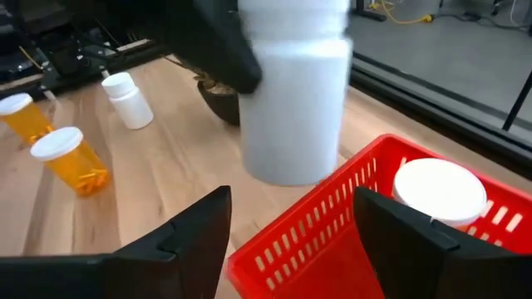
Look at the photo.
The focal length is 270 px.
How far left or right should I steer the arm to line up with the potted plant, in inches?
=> 2.7 in left.
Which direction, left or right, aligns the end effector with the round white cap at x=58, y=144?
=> Left.
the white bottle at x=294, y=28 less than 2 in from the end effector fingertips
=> No.
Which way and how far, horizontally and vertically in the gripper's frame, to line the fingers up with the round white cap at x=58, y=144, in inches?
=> 8.6 in left / 1.2 in down.
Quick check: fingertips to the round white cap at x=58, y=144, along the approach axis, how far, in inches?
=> Approx. 5.9 in.
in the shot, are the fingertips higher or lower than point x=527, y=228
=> Higher.
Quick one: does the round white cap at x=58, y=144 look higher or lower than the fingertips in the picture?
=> Higher.
